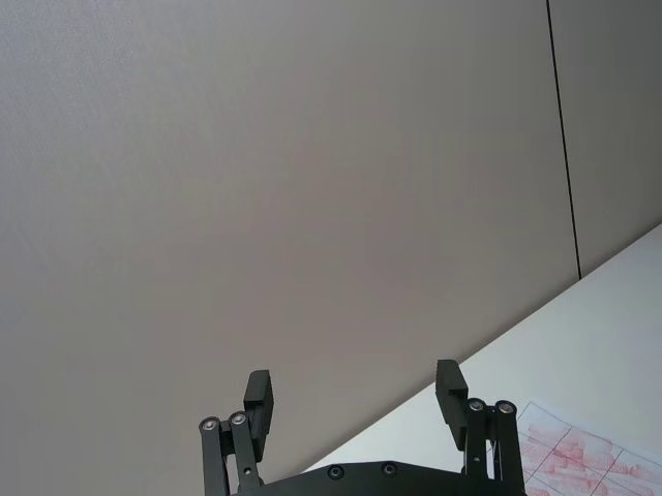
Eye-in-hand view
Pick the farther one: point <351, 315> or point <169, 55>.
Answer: Point <351, 315>
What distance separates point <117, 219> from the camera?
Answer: 28.4 centimetres
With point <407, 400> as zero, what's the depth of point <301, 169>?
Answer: -9.0 centimetres
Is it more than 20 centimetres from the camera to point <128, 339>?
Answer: Yep
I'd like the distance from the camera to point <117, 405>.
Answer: 30.3 centimetres
